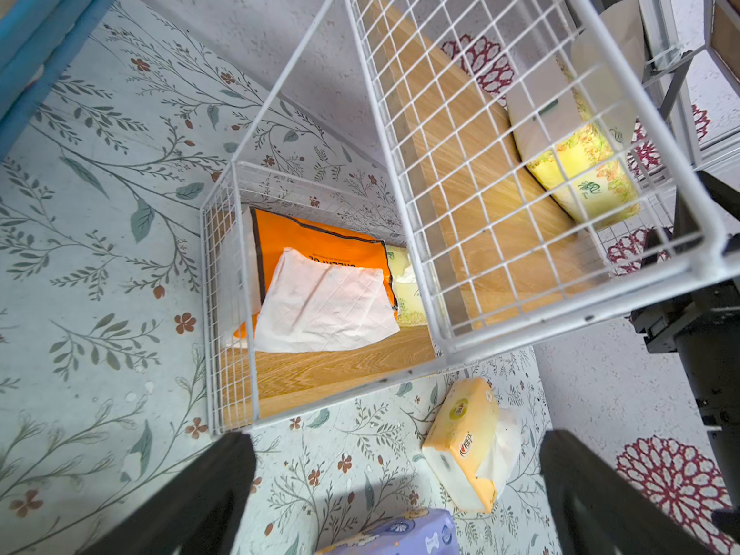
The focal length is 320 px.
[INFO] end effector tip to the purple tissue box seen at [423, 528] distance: 0.268 metres
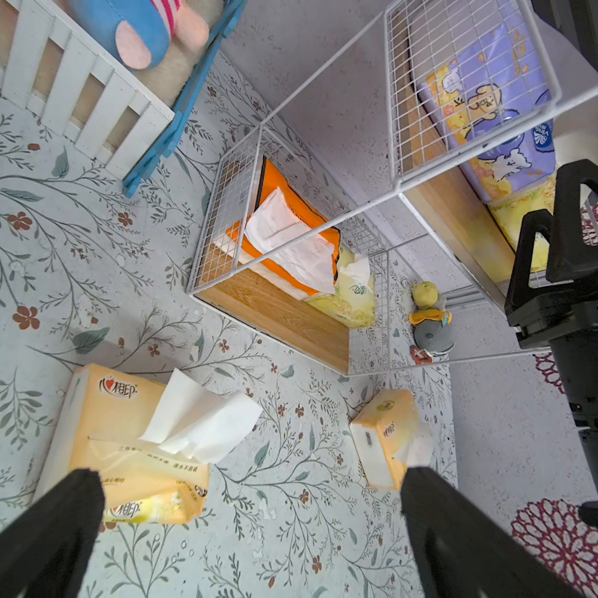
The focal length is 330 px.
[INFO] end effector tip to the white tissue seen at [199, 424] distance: 0.162 metres
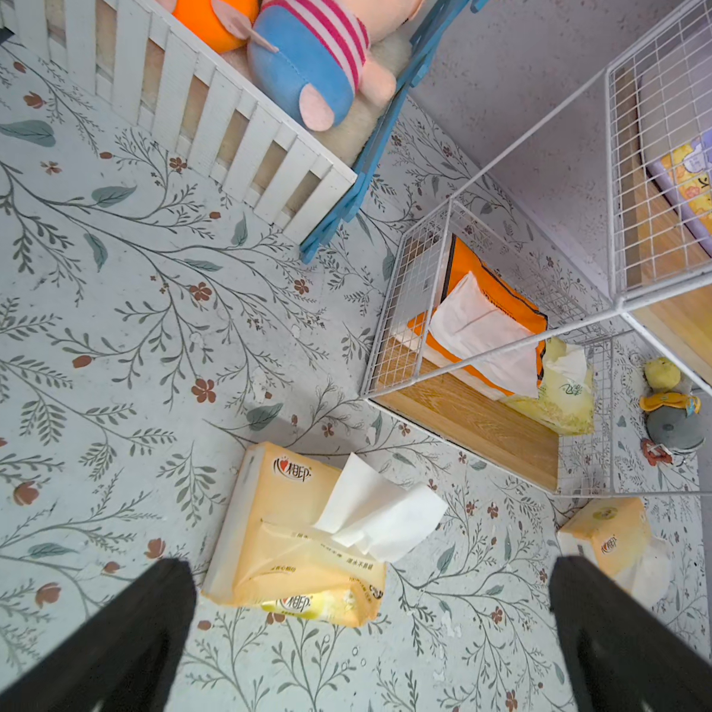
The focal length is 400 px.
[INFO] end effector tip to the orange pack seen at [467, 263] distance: 0.320 metres
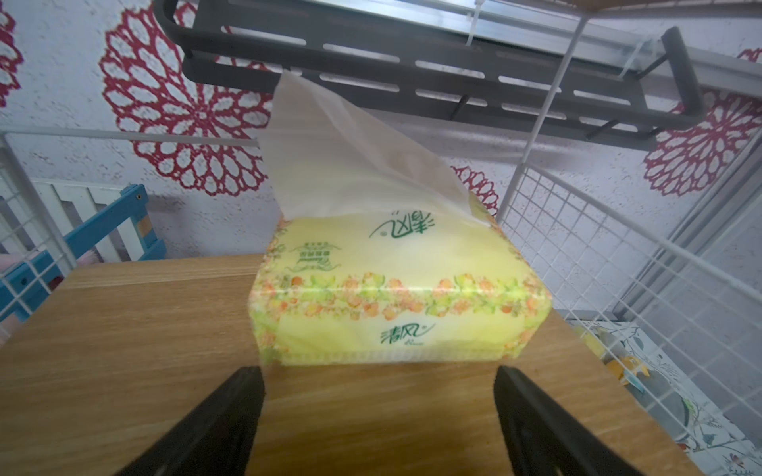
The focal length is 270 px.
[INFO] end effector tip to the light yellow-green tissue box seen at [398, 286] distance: 0.034 metres
